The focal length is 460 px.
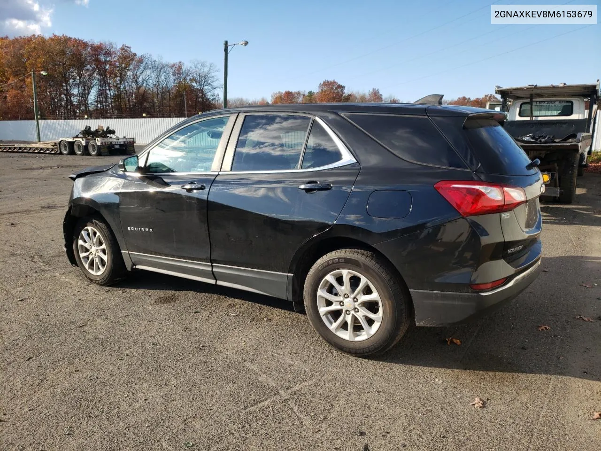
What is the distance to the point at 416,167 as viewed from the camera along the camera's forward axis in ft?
10.3

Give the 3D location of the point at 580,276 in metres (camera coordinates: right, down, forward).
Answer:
(3.16, 0.58, 5.20)

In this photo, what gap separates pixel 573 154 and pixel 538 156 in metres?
0.61

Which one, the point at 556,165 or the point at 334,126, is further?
the point at 556,165

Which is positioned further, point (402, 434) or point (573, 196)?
point (573, 196)

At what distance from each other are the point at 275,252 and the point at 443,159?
1.45 meters

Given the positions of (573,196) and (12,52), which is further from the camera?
(12,52)

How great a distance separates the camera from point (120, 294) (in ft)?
15.6

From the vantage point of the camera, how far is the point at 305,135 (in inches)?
143

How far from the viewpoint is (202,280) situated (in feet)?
13.9

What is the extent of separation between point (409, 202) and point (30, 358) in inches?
117

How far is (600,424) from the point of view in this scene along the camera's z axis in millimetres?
2611

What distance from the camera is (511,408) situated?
2.78 metres

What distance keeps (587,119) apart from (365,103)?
10.2 m

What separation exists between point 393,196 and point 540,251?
4.77ft

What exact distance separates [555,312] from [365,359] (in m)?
2.03

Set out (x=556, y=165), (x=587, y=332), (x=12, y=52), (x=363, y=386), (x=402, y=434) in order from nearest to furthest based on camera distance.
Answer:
(x=402, y=434)
(x=363, y=386)
(x=587, y=332)
(x=556, y=165)
(x=12, y=52)

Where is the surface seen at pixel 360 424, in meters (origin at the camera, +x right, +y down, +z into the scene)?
(0.35, 1.14, 2.63)

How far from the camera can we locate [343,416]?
8.89 feet

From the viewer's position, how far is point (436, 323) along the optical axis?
10.3 ft

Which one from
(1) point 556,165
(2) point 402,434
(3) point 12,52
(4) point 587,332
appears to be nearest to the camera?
(2) point 402,434

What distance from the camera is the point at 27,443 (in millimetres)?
2496

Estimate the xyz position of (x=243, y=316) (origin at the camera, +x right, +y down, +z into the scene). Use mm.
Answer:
(-517, 828, 4172)
